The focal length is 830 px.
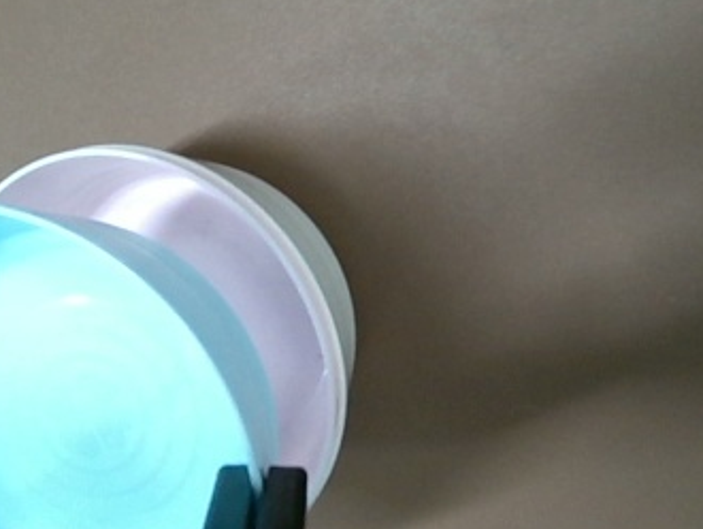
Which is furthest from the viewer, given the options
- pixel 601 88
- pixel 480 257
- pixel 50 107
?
pixel 50 107

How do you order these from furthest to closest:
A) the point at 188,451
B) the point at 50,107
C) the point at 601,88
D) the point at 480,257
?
1. the point at 50,107
2. the point at 480,257
3. the point at 601,88
4. the point at 188,451

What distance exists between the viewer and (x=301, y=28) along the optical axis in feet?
0.766

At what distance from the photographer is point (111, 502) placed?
0.645 ft

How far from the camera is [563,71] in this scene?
0.707ft

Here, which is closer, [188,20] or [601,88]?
[601,88]

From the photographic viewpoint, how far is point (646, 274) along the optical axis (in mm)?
222

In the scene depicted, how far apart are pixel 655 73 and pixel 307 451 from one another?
0.131 metres

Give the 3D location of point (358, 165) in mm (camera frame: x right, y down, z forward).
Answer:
(2, -29, 238)

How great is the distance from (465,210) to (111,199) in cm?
10.2

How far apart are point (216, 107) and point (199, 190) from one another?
3.4cm

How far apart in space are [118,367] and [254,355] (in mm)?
34

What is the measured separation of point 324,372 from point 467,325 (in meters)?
0.046

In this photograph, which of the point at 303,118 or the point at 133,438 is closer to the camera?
the point at 133,438

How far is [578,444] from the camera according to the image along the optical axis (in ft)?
0.785

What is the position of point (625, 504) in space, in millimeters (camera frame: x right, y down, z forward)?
(77, 67, 239)

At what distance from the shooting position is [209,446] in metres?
0.191

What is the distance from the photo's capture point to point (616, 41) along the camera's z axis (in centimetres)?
21.0

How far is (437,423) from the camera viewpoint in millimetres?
251

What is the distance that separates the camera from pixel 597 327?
0.752 ft

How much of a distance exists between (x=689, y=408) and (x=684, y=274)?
0.037 m

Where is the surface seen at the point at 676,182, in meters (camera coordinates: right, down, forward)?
(0.083, -0.021, 0.214)

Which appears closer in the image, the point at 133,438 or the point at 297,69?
the point at 133,438
